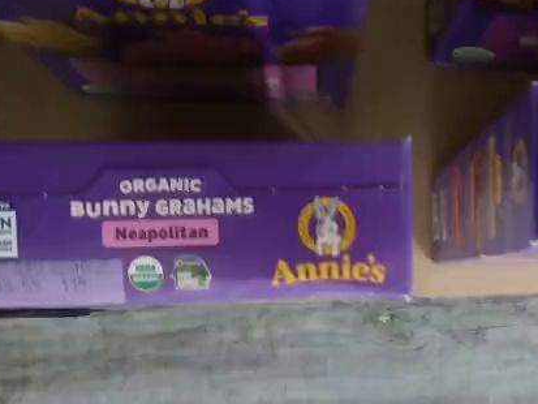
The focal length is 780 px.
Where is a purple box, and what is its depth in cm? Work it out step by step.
Position in the image: (56, 226)
Endpoints: (161, 144), (161, 304)
Apparent span = 304 − 144 = 160 px
Physical span ≈ 4.3 cm
Depth = focal length × physical span / apparent span = 780 × 4.3 / 160 = 21.0 cm
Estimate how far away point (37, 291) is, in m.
0.214
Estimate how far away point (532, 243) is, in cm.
22.0
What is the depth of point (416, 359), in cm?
48.5
